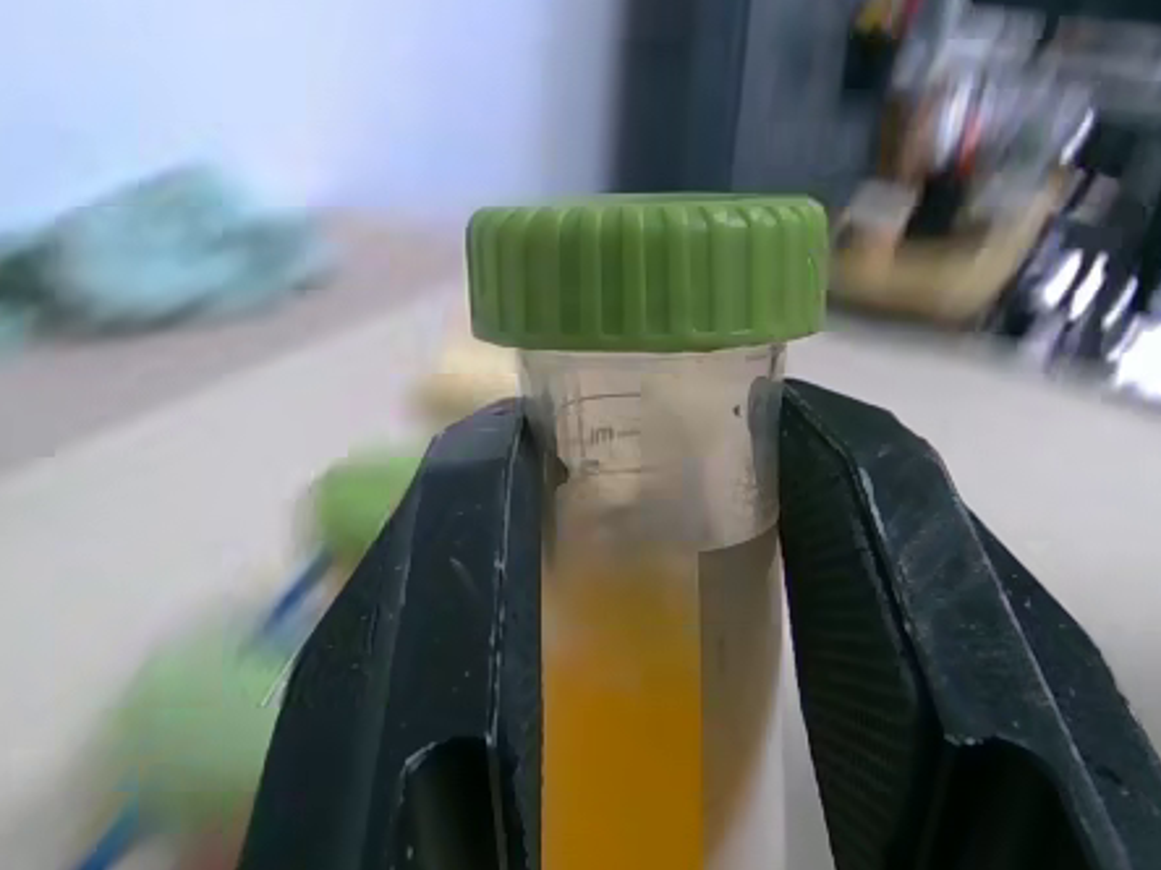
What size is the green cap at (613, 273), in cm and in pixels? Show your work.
Actual size: about 3.1 cm
Edge pixels: (469, 273), (824, 273)
Size in the image = 824 - 469 = 355 px
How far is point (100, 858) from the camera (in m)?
0.222
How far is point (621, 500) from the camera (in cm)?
9.0
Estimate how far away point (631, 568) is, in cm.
9.1
